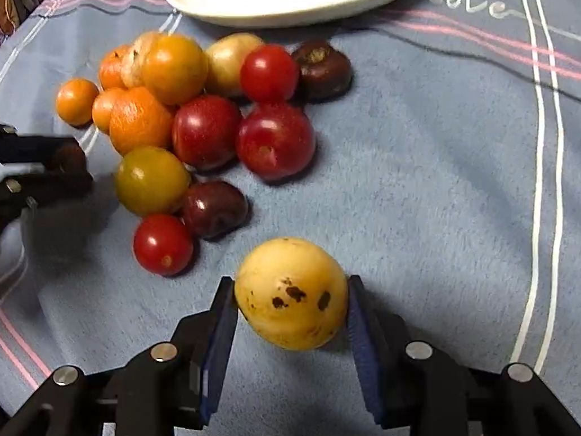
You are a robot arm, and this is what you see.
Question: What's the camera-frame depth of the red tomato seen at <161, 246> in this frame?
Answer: 15.1 centimeters.

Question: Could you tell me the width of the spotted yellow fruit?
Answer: 3.7 centimeters.

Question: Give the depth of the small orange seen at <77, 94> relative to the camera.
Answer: 21.9 centimeters.

